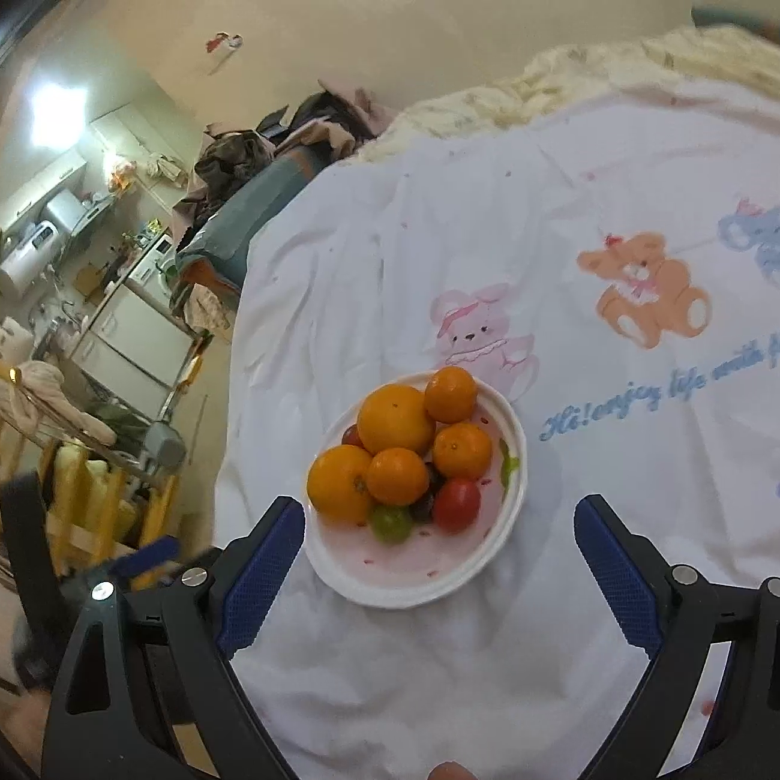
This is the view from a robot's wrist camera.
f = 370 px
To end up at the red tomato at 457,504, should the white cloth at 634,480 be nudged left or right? Left.
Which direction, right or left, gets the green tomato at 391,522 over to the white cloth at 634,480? Right.
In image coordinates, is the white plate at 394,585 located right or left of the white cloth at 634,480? Left.
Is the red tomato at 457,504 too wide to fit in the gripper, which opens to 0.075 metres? No.
